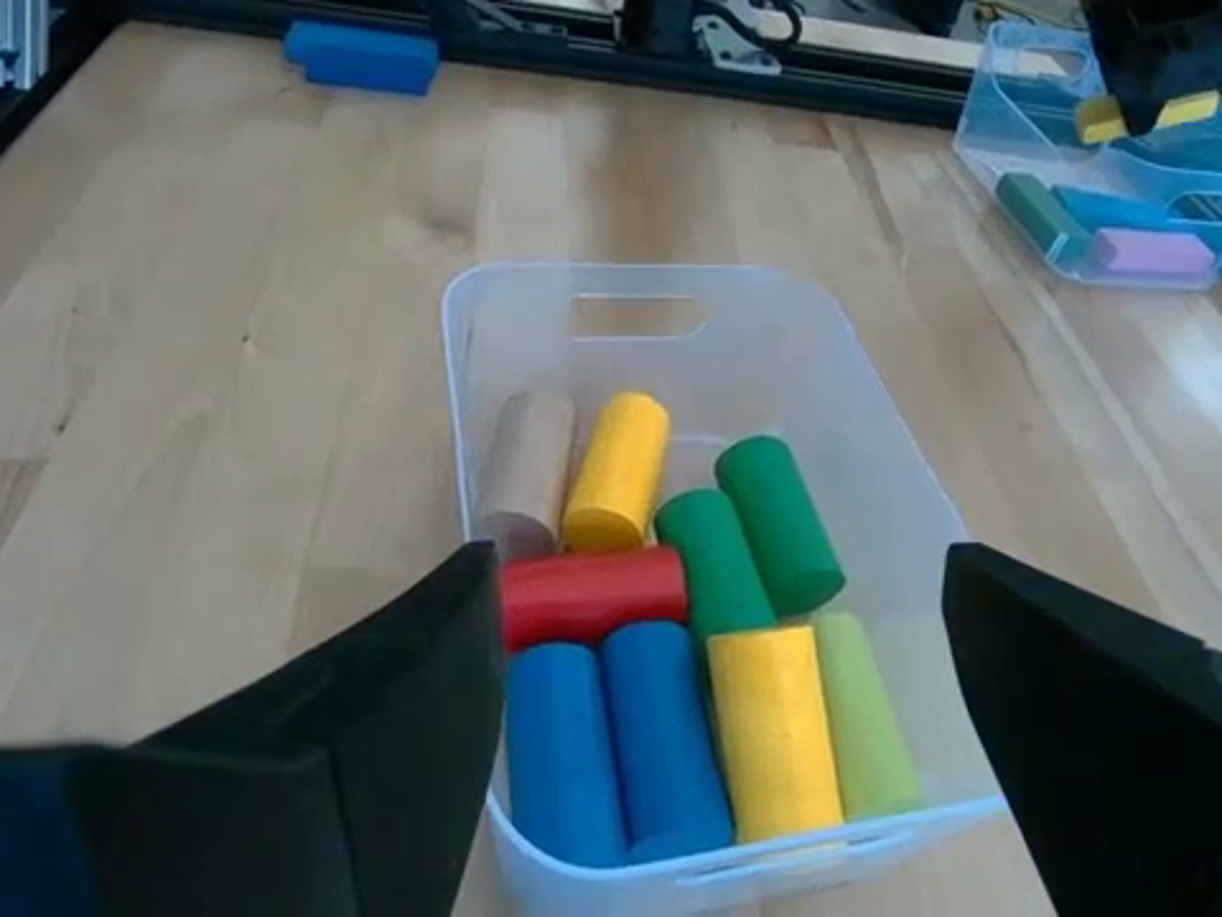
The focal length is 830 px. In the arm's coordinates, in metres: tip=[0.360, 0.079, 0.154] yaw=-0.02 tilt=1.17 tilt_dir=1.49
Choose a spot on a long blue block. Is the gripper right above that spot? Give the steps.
Long blue block: at (678, 806)
Going straight down, the gripper lands at: (638, 862)
Offset right in the image ≈ 0.014 m
Offset up in the image ≈ 0.025 m
Image right, in the arm's axes = (cos(yaw), sin(yaw)) = (cos(-0.02), sin(-0.02)) = (1.000, -0.020)
Image up, in the arm's axes = (-sin(yaw), cos(yaw)) = (0.020, 1.000)
Move = offset right × image right + offset up × image up = 0.014 × (1.000, -0.020) + 0.025 × (0.020, 1.000) = (0.015, 0.025) m
Target = tip + move = (0.360, 0.079) + (0.015, 0.025) = (0.375, 0.104) m
Distance to move = √(0.015² + 0.025²) = 0.029 m
Lined up (within 0.02 m)? 0.029 ≥ 0.02, so no
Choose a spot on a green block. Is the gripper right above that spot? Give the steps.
Green block: at (882, 790)
Going straight down, the gripper lands at: (638, 862)
Offset right in the image ≈ 0.072 m
Offset up in the image ≈ 0.033 m
Image right, in the arm's axes = (cos(yaw), sin(yaw)) = (cos(-0.02), sin(-0.02)) = (1.000, -0.020)
Image up, in the arm's axes = (-sin(yaw), cos(yaw)) = (0.020, 1.000)
Move = offset right × image right + offset up × image up = 0.072 × (1.000, -0.020) + 0.033 × (0.020, 1.000) = (0.073, 0.032) m
Target = tip + move = (0.360, 0.079) + (0.073, 0.032) = (0.433, 0.111) m
Distance to move = √(0.073² + 0.032²) = 0.080 m
Lined up (within 0.02 m)? 0.080 ≥ 0.02, so no
